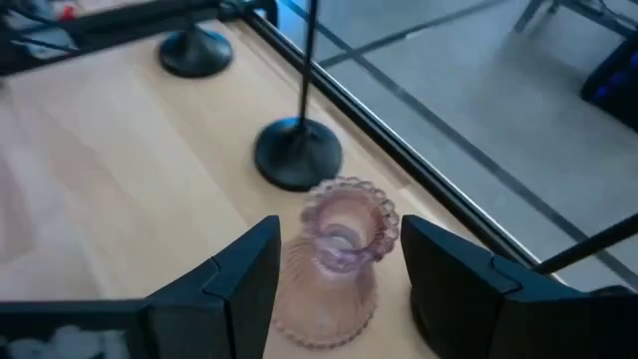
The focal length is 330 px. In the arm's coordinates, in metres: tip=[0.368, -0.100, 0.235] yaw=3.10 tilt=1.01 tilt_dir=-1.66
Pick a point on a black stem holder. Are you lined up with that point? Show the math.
Black stem holder: at (297, 148)
Going straight down, the gripper lands at: (340, 262)
Offset right in the image ≈ -0.019 m
Offset up in the image ≈ 0.107 m
Image right, in the arm's axes = (cos(yaw), sin(yaw)) = (cos(3.10), sin(3.10)) = (-0.999, 0.042)
Image up, in the arm's axes = (-sin(yaw), cos(yaw)) = (-0.042, -0.999)
Move = offset right × image right + offset up × image up = -0.019 × (-0.999, 0.042) + 0.107 × (-0.042, -0.999) = (0.014, -0.108) m
Goal = tip + move = (0.368, -0.100) + (0.014, -0.108) = (0.382, -0.208) m
Distance to move = √(0.014² + (-0.108)²) = 0.109 m
Lined up (within 0.02 m)? 0.109 ≥ 0.02, so no
